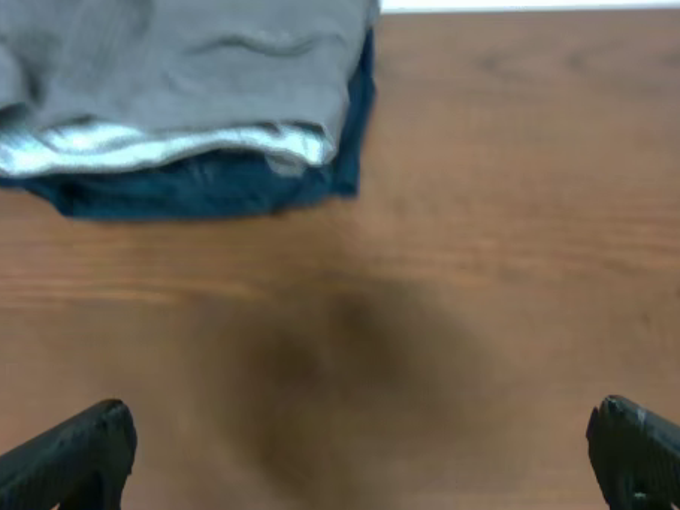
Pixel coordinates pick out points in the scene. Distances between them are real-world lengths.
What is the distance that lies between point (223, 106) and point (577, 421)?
11.32 inches

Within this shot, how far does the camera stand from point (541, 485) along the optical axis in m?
0.268

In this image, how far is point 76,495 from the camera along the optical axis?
0.084 m

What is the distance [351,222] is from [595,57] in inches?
12.83

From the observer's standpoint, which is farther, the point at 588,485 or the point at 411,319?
the point at 411,319

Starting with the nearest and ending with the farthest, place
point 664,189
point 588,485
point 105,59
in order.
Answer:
point 588,485 < point 105,59 < point 664,189

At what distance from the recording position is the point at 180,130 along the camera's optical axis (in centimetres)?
29.3

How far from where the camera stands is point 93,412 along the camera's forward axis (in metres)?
0.088

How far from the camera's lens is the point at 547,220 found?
1.212 ft

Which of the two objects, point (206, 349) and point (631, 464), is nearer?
point (631, 464)

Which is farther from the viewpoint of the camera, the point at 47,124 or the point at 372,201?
the point at 372,201

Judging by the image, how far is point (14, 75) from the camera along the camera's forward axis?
11.30 inches

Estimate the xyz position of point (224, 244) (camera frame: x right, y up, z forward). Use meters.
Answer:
(-0.085, 0.008, 0.365)

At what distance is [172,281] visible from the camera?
1.143ft

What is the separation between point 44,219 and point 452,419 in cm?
33.4

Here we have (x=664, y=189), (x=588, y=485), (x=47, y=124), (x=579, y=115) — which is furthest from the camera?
(x=579, y=115)

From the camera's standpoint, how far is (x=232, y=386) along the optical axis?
0.306 meters

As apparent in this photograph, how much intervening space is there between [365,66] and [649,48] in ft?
1.020

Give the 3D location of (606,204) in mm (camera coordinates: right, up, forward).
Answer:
(213, 41, 376)

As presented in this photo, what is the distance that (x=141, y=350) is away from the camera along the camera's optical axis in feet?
1.052

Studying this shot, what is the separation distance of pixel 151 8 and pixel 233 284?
0.220 meters

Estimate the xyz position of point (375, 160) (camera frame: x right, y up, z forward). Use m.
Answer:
(0.031, 0.079, 0.407)

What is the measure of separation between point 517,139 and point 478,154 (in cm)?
4.1
